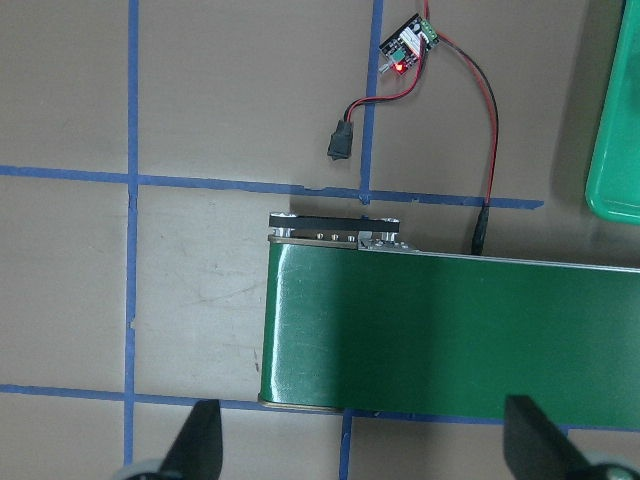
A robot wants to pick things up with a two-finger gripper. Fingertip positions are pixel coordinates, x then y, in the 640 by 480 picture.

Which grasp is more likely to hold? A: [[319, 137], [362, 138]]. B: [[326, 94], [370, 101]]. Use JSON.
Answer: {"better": "A", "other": "misses"}

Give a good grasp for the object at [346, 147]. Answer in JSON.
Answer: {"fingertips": [[308, 137], [373, 148]]}

